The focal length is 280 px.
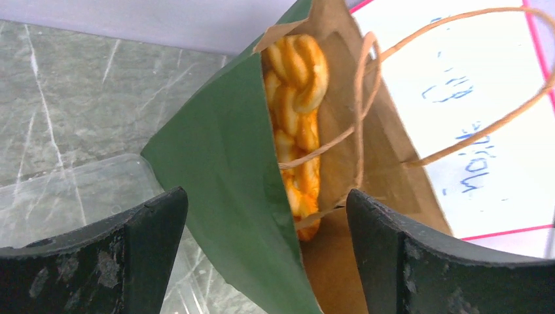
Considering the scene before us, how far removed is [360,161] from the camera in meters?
0.235

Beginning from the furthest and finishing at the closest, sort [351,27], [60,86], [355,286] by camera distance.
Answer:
[60,86] > [355,286] > [351,27]

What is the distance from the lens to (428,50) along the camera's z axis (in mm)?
374

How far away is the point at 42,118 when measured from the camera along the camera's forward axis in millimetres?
310

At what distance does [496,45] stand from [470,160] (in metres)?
0.160

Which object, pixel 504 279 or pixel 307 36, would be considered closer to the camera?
pixel 504 279

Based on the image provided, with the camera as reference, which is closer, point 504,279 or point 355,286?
point 504,279

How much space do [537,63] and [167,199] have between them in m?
0.443

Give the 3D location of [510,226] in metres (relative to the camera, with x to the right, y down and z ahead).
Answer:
(0.364, 0.105, 0.434)

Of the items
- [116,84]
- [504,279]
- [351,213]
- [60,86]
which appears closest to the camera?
[504,279]

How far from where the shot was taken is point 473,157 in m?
0.411

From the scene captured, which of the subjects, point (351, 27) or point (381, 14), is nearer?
point (351, 27)

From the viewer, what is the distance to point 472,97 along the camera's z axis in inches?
14.91

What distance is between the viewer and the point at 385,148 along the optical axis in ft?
0.696

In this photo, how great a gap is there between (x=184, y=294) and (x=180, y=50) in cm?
33.5

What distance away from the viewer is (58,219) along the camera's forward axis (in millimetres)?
300

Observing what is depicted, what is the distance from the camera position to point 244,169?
0.580 ft

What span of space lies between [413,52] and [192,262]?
406mm

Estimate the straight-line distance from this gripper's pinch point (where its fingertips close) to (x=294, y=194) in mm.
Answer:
122

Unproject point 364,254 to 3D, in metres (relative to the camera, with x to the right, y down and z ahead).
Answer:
(0.037, 0.040, 0.117)

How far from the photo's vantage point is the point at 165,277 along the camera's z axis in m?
0.121

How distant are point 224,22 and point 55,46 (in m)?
0.205

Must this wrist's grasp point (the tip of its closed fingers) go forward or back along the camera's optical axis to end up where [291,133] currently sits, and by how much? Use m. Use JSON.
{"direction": "forward", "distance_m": 0.109}

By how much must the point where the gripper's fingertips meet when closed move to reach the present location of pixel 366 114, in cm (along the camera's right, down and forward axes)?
(7.4, -5.1, 6.5)

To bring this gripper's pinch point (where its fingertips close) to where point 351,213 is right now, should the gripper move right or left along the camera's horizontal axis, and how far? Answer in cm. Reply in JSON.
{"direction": "right", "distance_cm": 4.3}

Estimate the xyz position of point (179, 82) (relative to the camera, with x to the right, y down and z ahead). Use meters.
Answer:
(-0.139, -0.109, 0.403)

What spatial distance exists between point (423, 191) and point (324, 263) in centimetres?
12.5
